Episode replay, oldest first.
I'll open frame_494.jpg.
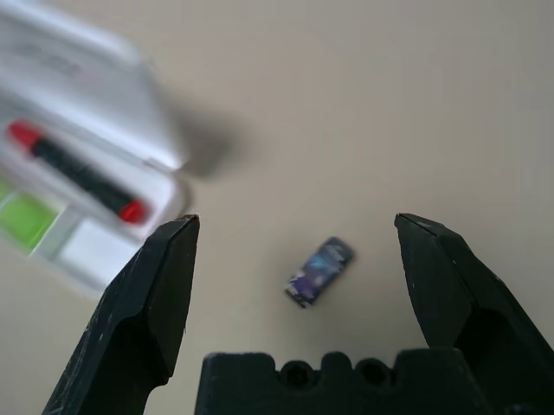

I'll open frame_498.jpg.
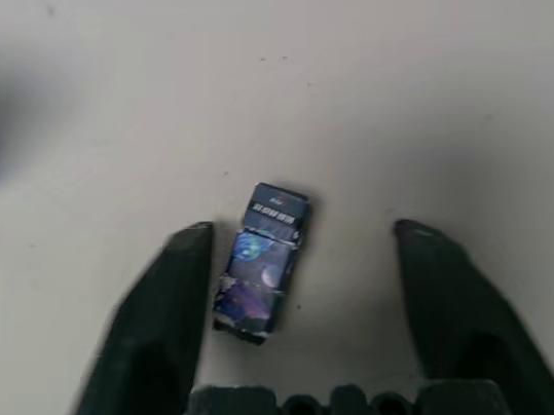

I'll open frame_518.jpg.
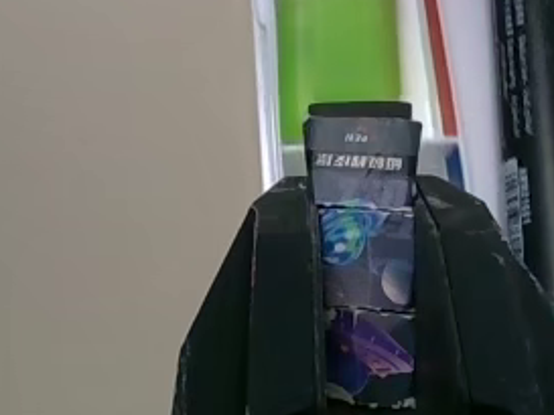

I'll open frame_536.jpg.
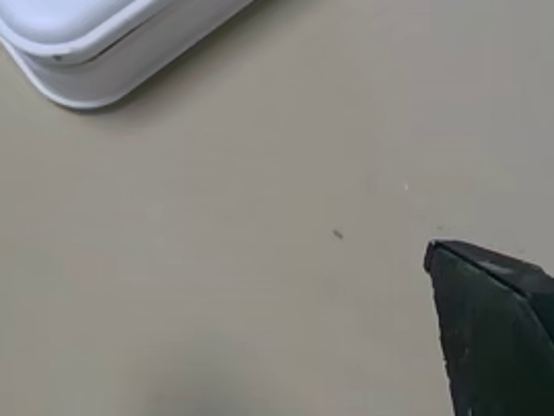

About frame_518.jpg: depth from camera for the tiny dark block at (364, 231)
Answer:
11.5 cm
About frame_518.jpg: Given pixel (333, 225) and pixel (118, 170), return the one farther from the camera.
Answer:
Pixel (118, 170)
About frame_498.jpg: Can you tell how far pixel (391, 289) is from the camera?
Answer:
11.8 cm
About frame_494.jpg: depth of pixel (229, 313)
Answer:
19.5 cm
